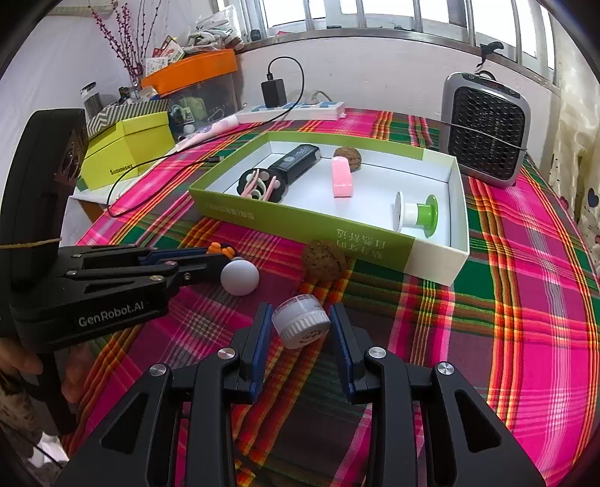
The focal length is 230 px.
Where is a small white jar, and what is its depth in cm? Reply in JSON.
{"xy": [300, 320], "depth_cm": 10.3}
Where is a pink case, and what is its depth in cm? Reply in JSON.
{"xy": [340, 168], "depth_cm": 20.6}
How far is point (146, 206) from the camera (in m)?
0.27
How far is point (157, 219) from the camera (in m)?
0.24
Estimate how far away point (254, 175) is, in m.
0.20
